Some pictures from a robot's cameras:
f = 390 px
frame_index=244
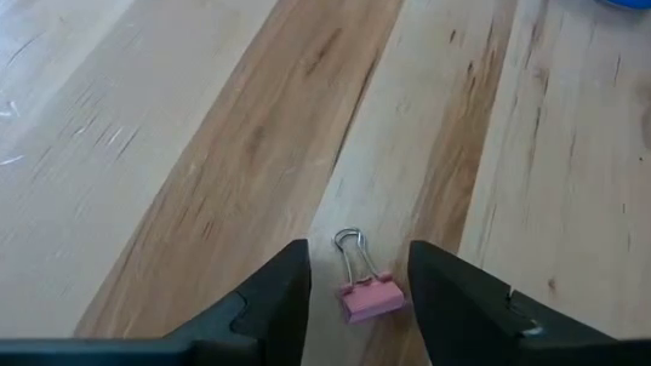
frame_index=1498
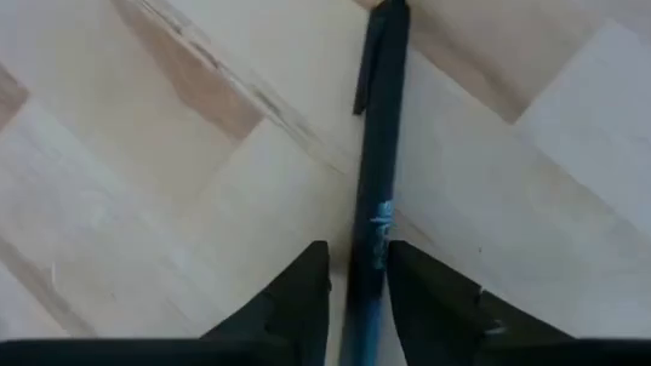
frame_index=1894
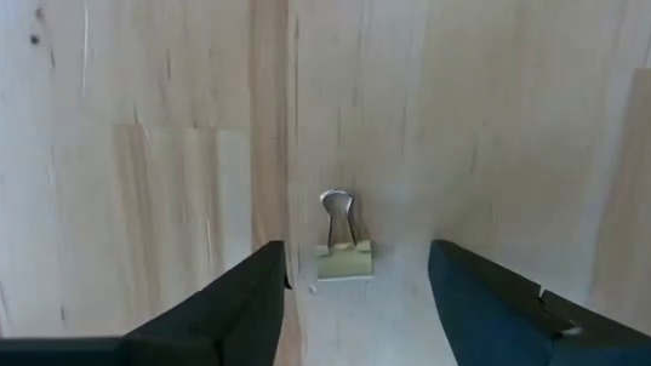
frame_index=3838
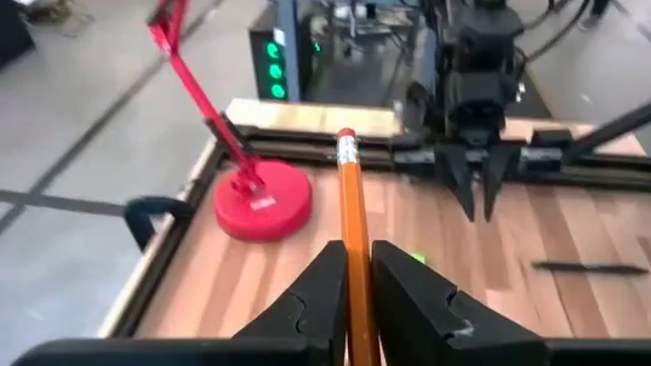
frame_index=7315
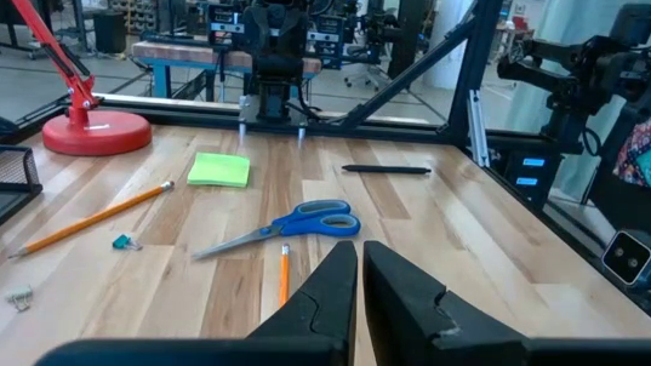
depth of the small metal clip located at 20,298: 30 centimetres
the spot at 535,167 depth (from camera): 81 centimetres
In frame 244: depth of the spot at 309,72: 13 centimetres
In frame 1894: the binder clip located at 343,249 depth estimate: 11 centimetres
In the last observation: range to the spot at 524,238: 47 centimetres
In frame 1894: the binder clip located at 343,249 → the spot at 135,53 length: 8 centimetres
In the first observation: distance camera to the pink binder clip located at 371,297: 11 centimetres
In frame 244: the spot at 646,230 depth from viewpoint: 13 centimetres
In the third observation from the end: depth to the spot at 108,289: 13 centimetres
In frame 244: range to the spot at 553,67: 15 centimetres
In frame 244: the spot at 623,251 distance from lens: 12 centimetres
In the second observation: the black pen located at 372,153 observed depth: 10 centimetres
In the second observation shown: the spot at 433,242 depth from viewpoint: 11 centimetres
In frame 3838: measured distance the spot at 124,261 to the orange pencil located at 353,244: 171 centimetres
